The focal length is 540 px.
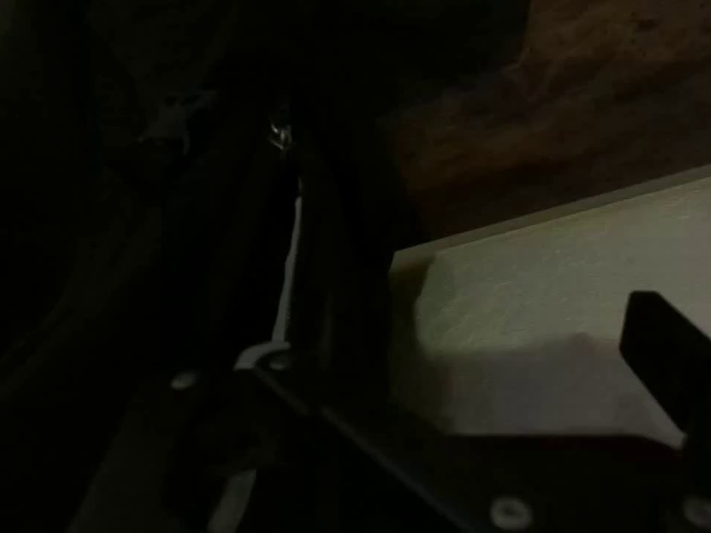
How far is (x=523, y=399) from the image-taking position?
298 mm

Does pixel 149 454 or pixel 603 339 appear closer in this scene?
pixel 149 454

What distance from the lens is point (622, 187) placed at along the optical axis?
0.347 meters

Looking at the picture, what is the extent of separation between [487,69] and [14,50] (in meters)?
0.294

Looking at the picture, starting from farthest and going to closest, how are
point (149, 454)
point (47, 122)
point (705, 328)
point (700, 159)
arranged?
1. point (47, 122)
2. point (700, 159)
3. point (705, 328)
4. point (149, 454)

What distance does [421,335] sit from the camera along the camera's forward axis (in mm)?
375

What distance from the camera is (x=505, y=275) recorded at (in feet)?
1.224

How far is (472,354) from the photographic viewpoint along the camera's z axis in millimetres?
339

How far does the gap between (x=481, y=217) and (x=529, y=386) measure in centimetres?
13.8

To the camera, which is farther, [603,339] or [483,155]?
[483,155]

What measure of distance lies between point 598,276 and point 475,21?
17.0cm

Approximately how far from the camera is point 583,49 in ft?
1.004

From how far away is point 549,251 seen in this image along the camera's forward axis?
36.7 centimetres

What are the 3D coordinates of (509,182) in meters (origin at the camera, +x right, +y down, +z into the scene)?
(0.106, -0.058, 0.368)

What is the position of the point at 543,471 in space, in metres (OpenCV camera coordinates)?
(0.030, 0.033, 0.086)

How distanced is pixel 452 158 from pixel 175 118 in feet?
0.680

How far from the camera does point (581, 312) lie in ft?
1.049

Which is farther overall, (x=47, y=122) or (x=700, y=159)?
(x=47, y=122)

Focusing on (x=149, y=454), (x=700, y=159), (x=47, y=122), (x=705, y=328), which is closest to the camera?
(x=149, y=454)

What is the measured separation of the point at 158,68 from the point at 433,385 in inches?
9.55

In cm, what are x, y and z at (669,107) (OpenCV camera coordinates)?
(18.4, -9.3, 31.1)

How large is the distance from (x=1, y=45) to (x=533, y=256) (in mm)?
373

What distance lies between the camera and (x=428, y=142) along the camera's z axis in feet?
1.208
